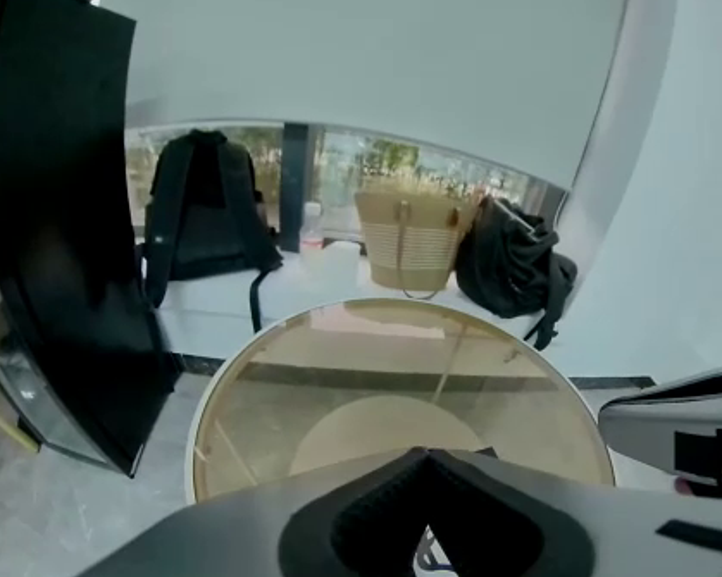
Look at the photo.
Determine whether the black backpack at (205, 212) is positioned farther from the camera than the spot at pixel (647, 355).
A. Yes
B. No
B. No

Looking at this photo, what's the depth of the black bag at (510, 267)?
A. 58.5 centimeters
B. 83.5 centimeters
A. 58.5 centimeters

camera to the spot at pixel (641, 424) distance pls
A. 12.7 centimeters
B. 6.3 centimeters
B. 6.3 centimeters

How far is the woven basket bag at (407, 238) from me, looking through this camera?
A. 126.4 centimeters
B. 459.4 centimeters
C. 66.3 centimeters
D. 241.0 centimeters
C. 66.3 centimeters

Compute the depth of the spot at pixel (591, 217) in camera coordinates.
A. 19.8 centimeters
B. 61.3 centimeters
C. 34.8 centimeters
B. 61.3 centimeters

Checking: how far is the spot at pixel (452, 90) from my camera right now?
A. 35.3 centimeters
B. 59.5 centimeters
B. 59.5 centimeters

